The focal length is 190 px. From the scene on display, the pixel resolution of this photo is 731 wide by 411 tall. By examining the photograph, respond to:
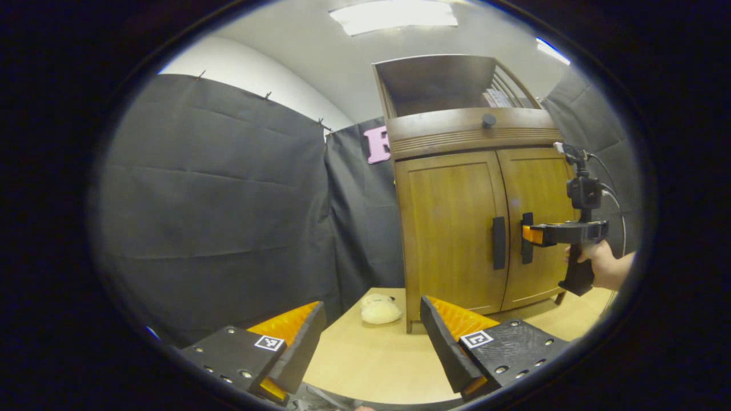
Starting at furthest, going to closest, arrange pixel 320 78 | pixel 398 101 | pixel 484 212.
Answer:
pixel 320 78 > pixel 398 101 > pixel 484 212

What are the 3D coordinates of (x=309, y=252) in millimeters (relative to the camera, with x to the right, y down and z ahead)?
(-352, 312, 1091)

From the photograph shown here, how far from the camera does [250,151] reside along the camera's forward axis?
32.20 inches

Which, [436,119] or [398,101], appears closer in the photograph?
[436,119]

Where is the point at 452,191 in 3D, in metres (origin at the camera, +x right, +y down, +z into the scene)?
(0.216, -0.048, 0.415)

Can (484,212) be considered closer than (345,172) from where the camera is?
Yes

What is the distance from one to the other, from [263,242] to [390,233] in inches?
33.01

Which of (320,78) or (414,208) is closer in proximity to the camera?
(414,208)

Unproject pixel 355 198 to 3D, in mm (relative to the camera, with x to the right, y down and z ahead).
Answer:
(-71, -90, 1386)

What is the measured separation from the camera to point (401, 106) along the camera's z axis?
0.913 meters

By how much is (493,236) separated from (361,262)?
3.441ft

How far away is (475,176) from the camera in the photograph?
39.2cm

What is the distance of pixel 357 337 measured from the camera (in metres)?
0.554

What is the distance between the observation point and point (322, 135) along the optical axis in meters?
1.557

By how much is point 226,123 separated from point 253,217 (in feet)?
2.010

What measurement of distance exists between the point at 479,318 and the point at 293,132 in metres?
1.449

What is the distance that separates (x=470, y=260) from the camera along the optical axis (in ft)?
1.276

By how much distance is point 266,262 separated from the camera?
798 mm

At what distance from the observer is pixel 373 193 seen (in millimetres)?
1369

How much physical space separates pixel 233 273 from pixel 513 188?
108.4 cm

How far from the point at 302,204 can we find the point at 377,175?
61.9 centimetres

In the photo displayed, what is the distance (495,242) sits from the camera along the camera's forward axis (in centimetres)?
35.2

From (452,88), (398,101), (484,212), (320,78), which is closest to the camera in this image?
(484,212)
